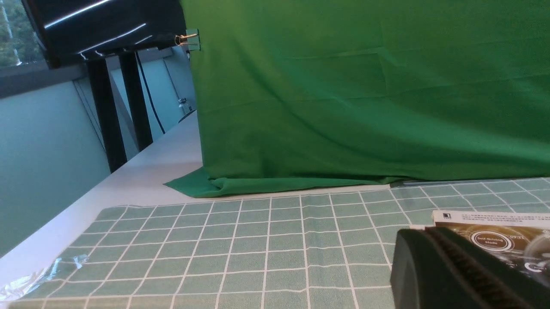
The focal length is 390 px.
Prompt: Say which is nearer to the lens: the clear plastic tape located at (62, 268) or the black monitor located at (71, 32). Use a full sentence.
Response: Checking the clear plastic tape located at (62, 268) against the black monitor located at (71, 32), the one with less depth is the clear plastic tape.

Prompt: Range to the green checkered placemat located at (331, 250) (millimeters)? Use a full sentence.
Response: The scene depth at the green checkered placemat located at (331, 250) is 496 millimetres.

